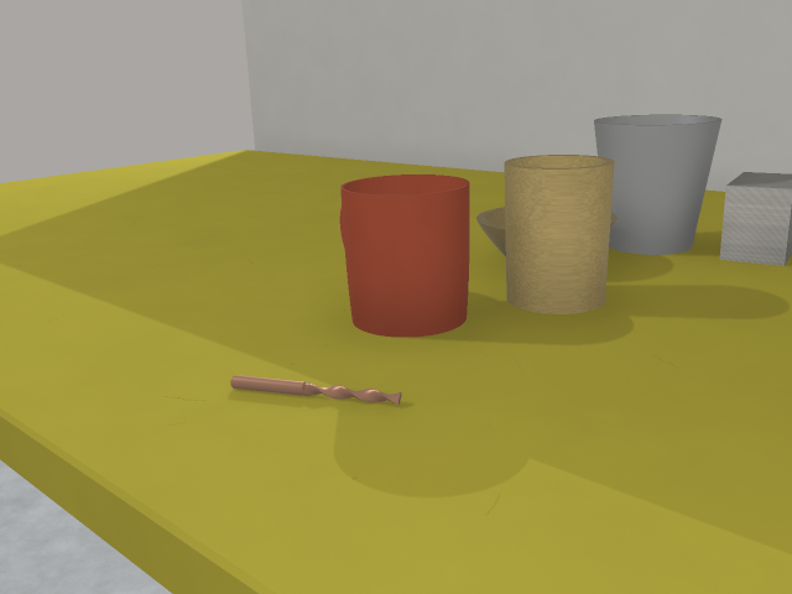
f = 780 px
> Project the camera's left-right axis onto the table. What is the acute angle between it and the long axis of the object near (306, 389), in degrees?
18
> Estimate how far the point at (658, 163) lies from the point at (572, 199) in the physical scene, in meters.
0.145
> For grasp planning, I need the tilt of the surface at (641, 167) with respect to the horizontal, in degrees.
82
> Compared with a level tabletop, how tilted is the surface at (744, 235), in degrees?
90
